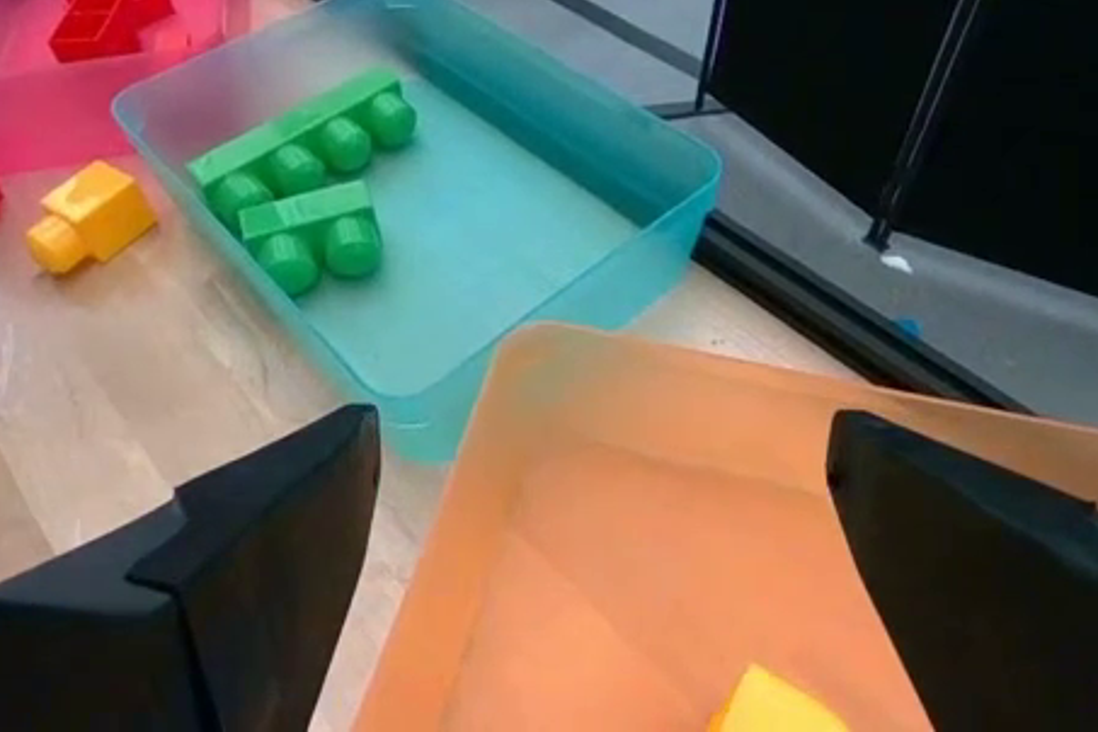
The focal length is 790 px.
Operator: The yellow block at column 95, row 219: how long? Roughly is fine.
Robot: 6 cm
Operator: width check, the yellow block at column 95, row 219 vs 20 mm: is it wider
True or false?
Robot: True
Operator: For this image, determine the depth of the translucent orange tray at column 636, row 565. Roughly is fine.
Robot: 30 cm
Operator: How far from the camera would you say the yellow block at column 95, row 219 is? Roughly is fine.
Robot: 39 cm
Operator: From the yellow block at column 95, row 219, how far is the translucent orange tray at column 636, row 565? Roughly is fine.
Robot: 31 cm
